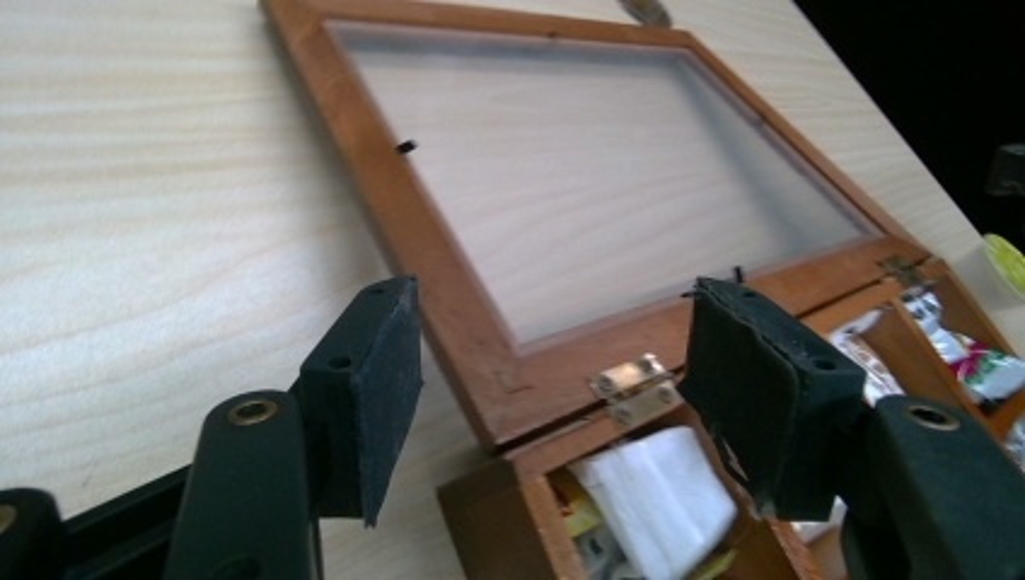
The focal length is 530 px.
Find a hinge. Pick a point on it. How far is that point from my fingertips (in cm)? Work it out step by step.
Where the fingertips would meet: at (557, 325), depth ≈ 11.4 cm
Hinge: at (634, 387), depth ≈ 13.8 cm
Forward = object depth - fingertip depth = 13.8 - 11.4 = 2.4 cm
Right of the fingertips ≈ 2.2 cm
Down from the fingertips ≈ 1.8 cm
Distance = √(forward² + right² + down²) = √(2.4² + 2.2² + 1.8²) = 3.7 cm
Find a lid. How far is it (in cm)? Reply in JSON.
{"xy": [581, 175], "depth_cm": 24.7}
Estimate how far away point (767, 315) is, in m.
0.085
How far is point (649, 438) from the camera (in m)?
0.142
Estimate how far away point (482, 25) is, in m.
0.248
